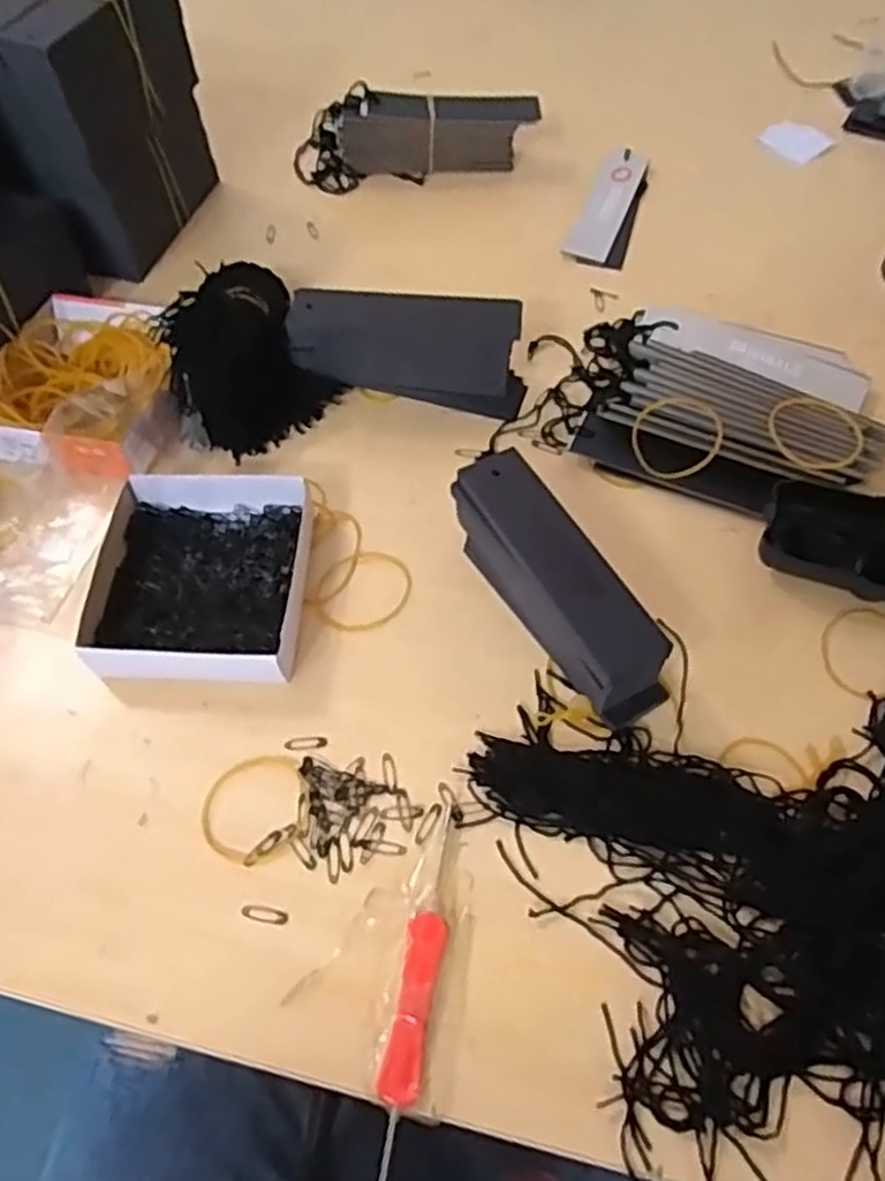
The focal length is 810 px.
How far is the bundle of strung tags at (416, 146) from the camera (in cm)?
58.8
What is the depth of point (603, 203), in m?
0.568
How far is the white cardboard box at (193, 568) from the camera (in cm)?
40.3
